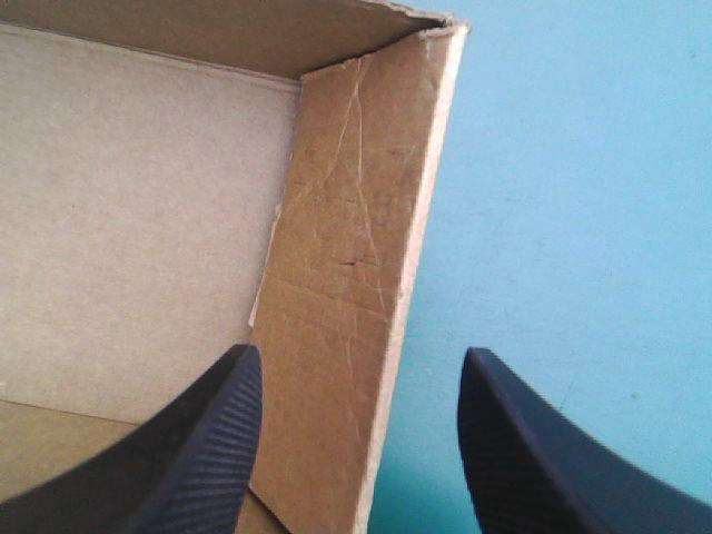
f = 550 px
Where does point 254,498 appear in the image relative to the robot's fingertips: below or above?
below

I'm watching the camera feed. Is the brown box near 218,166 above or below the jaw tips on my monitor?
above

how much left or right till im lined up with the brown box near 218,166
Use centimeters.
left by 6.6

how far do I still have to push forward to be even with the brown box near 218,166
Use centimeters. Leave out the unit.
15.3

